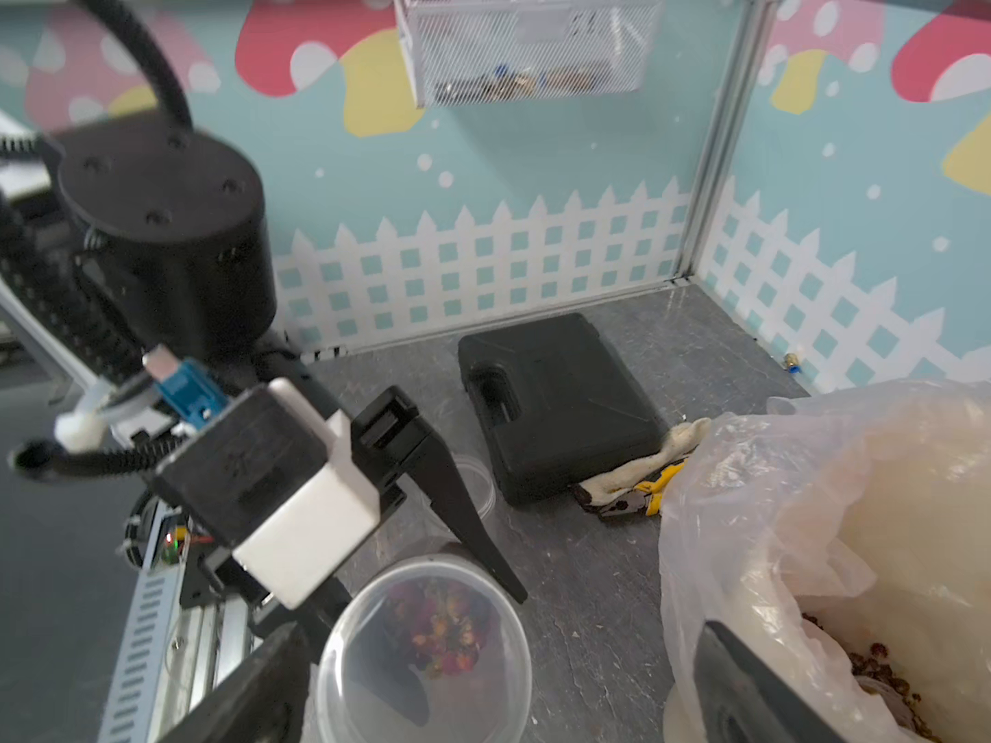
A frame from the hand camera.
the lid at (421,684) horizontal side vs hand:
left
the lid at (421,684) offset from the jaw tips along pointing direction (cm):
1
